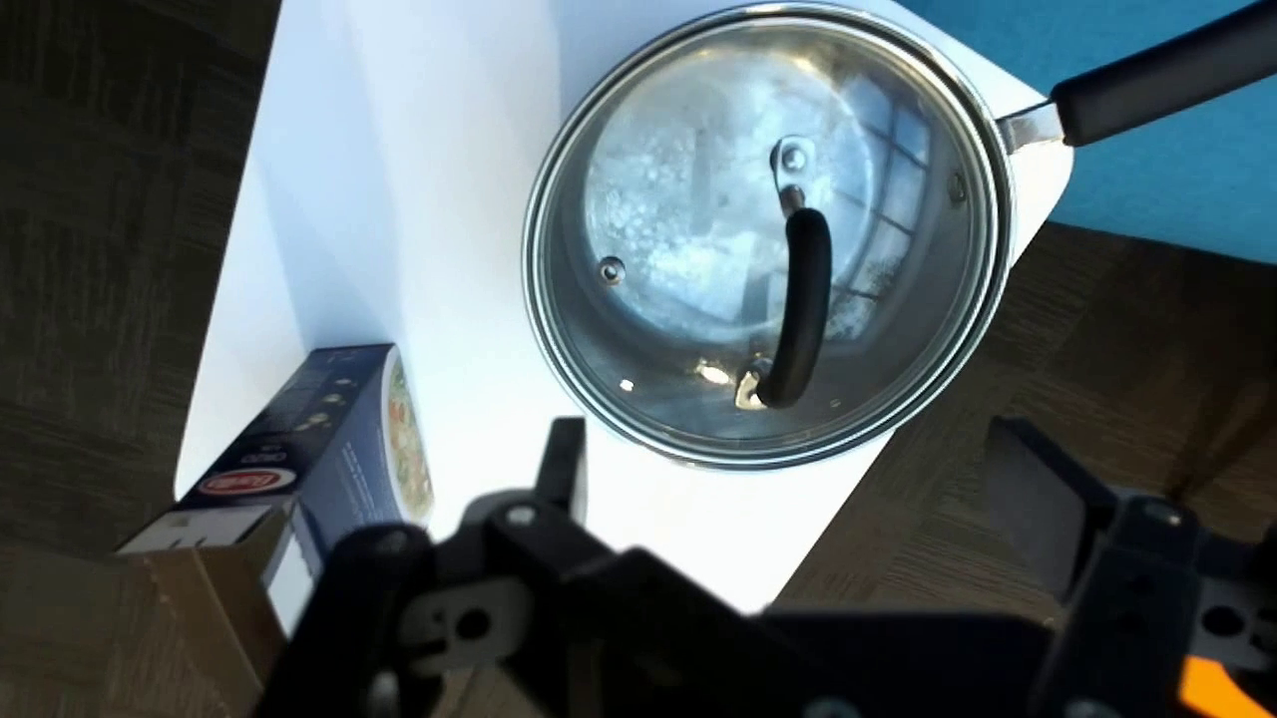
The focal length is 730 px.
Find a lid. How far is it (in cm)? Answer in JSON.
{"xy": [782, 113], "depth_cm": 31.8}
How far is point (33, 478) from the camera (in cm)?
111.4
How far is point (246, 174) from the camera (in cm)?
32.9
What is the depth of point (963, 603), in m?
1.340
